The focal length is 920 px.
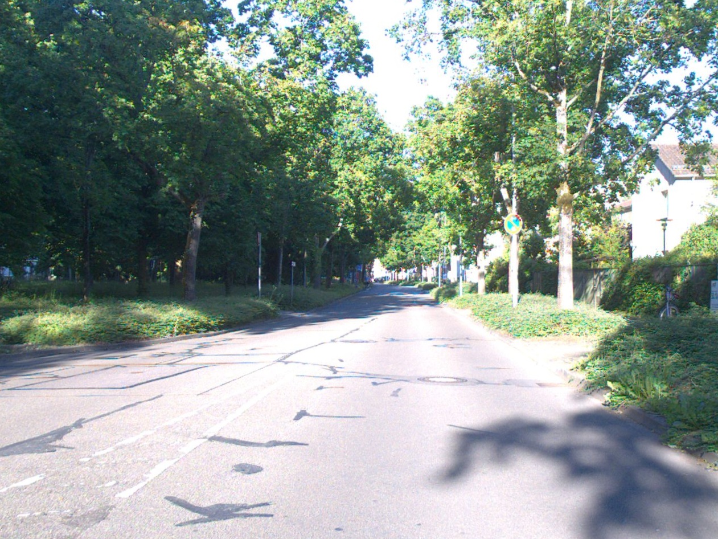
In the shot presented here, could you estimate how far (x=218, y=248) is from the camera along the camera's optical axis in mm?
47974

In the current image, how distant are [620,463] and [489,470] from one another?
3.85ft

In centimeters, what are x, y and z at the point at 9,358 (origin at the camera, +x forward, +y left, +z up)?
(1940, 717, -174)

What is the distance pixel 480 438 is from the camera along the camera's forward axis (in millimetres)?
8907

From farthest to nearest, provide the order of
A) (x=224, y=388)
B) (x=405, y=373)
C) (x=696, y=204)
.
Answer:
(x=696, y=204)
(x=405, y=373)
(x=224, y=388)

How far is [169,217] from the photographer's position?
1805 inches

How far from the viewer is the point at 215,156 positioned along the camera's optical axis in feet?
103

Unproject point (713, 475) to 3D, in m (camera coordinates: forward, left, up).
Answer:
(7.16, -2.82, -1.57)

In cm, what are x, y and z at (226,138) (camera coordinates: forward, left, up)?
(3142, 444, 421)

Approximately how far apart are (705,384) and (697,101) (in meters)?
14.3

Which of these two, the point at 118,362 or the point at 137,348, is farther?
the point at 137,348

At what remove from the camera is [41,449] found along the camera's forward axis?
8.21 metres

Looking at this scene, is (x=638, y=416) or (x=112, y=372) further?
(x=112, y=372)

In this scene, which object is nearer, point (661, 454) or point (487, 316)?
point (661, 454)

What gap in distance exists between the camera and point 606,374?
13.0 meters

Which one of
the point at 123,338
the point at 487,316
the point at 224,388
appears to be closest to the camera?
the point at 224,388

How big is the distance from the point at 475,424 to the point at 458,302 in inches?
1449

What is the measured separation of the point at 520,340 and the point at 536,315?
1422 mm

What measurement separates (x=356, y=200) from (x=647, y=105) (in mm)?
42661

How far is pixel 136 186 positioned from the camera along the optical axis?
45.2 m

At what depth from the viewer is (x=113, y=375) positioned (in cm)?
1472

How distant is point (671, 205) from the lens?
45.6 meters

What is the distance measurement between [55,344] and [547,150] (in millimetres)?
13094
